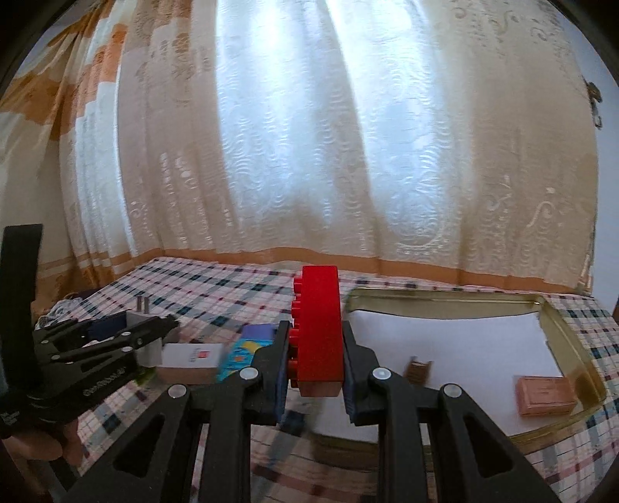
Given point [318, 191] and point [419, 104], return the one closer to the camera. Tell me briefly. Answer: Looks like point [419, 104].
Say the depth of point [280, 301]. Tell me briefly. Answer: Approximately 36.6 centimetres.
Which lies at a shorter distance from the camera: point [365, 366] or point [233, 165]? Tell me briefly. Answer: Point [365, 366] is closer to the camera.
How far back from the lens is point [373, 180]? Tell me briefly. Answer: Estimated at 35.6 centimetres.
